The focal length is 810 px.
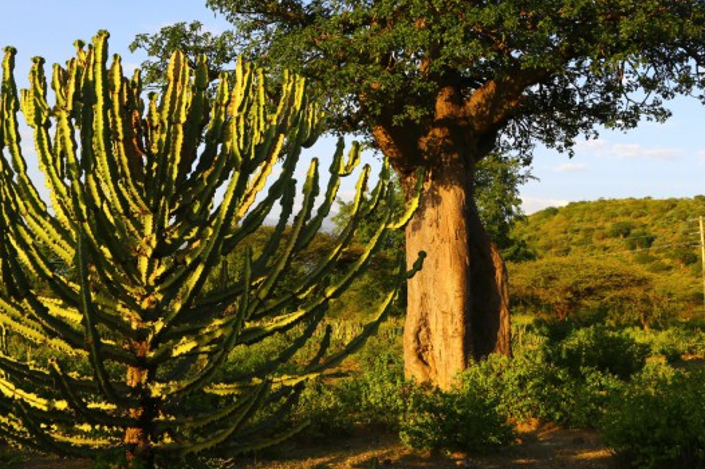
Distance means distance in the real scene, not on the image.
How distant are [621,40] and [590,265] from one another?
17837 mm

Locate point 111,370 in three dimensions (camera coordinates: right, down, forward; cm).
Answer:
(-363, 204, 1245)

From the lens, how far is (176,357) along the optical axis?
20.6ft

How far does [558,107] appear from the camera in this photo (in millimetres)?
14500

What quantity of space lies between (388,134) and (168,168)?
8.18 m

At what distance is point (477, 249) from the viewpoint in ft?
46.3

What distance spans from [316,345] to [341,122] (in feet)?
24.0

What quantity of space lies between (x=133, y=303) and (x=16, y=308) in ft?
2.69

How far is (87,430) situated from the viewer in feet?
21.4

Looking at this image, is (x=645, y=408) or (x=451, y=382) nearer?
(x=645, y=408)

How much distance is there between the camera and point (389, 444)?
34.4ft

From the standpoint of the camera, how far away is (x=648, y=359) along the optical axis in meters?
17.2

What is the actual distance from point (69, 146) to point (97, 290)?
1553 mm

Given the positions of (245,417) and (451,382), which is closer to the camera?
(245,417)

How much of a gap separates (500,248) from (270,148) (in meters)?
22.4

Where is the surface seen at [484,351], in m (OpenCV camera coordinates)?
(2.28, 2.02, 14.14)

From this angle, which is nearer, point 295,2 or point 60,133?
point 60,133

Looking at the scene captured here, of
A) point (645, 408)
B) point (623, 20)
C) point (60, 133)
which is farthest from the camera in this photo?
point (623, 20)

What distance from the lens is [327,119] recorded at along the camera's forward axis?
13.2 m

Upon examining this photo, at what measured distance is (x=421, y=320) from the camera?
13730 millimetres

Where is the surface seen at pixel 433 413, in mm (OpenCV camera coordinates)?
(968, 2127, 9817)

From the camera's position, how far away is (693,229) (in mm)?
54482

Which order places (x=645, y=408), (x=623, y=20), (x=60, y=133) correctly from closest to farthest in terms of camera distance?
(x=60, y=133) < (x=645, y=408) < (x=623, y=20)
